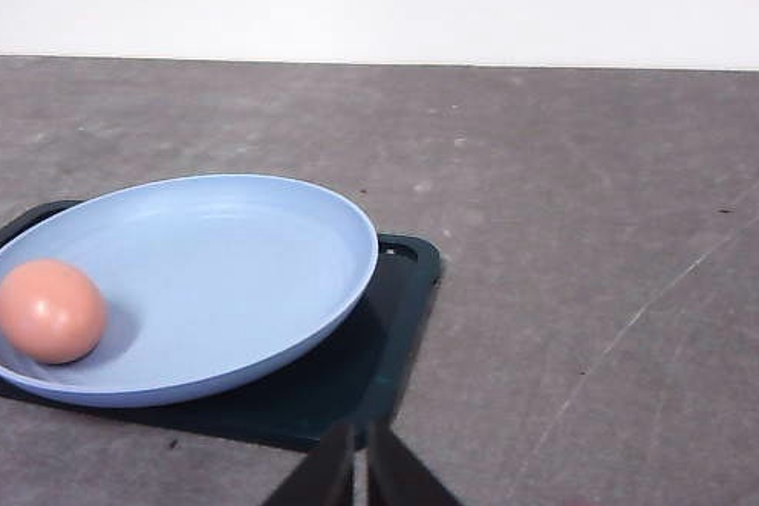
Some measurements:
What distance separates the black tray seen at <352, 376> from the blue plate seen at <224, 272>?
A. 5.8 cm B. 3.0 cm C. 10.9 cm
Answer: C
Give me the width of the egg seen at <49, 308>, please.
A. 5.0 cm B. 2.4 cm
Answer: A
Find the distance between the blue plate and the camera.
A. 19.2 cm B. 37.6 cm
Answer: B
